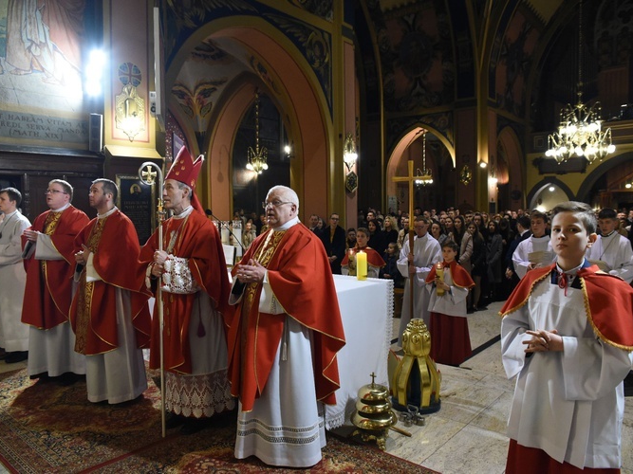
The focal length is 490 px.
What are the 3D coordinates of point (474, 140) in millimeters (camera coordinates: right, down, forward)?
(5492, -3339, 17065)

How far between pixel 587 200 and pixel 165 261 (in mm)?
22120

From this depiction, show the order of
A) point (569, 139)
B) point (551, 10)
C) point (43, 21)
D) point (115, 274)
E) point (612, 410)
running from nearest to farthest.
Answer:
point (612, 410)
point (115, 274)
point (43, 21)
point (569, 139)
point (551, 10)

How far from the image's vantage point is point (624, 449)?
3.42 metres

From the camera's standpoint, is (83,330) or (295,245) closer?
(295,245)

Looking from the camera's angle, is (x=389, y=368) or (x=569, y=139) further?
(x=569, y=139)

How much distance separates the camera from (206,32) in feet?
28.5

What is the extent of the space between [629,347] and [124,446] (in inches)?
125

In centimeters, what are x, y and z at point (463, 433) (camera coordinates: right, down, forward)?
(108, 145, 362)

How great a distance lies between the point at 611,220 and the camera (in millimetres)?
5325

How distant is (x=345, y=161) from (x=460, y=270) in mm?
6573

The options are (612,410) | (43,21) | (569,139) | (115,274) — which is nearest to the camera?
(612,410)

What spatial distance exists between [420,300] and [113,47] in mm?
5575

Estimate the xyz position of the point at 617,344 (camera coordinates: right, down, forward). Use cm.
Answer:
(125, 45, 205)

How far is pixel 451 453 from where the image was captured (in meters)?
3.32

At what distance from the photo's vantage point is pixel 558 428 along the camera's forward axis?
86.7 inches

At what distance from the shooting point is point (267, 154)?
1822 cm

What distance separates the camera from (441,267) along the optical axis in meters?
5.49

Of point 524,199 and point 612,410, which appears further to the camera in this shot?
point 524,199

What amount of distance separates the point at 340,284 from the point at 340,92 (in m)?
8.33

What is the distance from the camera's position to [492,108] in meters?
17.6

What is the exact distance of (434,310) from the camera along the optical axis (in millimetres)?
5610

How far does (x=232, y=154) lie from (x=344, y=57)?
649 centimetres
